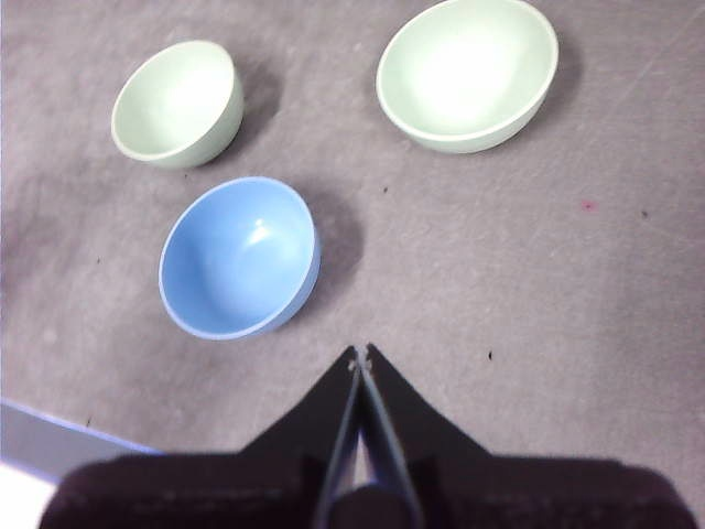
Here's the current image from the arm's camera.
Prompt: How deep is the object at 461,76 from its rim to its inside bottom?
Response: 0.053 m.

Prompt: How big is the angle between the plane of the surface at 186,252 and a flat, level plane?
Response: 65 degrees.

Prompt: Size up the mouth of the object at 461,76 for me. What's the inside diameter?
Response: 0.128 m.

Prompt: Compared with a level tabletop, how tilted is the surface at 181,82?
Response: 52 degrees.

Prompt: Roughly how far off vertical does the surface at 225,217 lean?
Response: 25 degrees.

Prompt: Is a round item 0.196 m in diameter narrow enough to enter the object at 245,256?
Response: No.

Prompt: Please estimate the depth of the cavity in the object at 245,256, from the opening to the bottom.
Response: 0.052 m.

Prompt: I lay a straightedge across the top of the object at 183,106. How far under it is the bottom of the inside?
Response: 0.048 m.

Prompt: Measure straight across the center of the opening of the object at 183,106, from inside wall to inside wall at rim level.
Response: 0.126 m.

